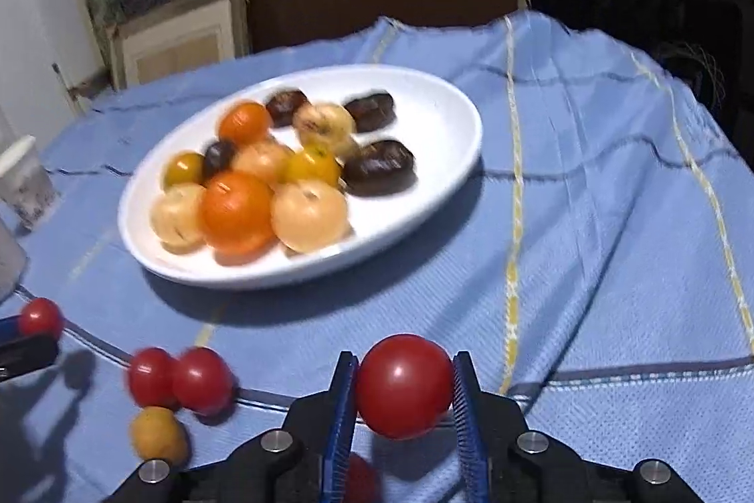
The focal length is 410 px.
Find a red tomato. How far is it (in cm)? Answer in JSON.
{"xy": [405, 376], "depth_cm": 10.8}
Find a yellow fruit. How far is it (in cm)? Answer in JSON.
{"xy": [156, 434], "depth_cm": 14.0}
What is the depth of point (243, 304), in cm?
21.3
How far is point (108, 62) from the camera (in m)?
1.176
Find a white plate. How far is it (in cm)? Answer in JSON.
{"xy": [438, 122], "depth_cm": 29.0}
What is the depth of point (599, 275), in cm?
18.3
